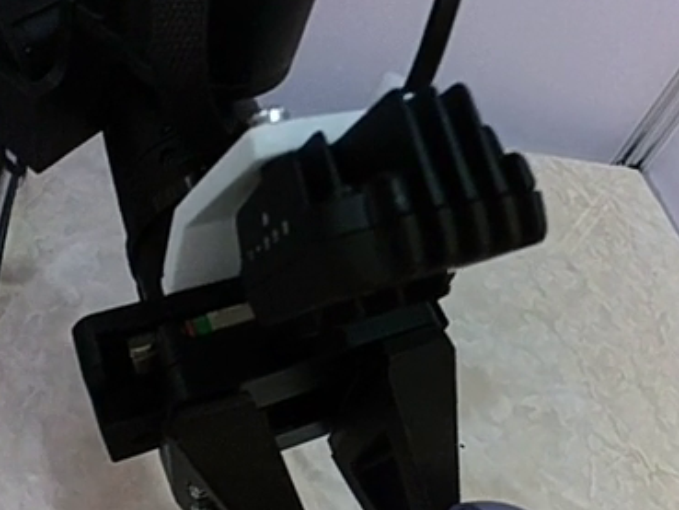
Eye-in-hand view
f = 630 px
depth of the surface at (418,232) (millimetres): 76
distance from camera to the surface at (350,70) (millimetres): 629
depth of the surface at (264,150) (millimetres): 93
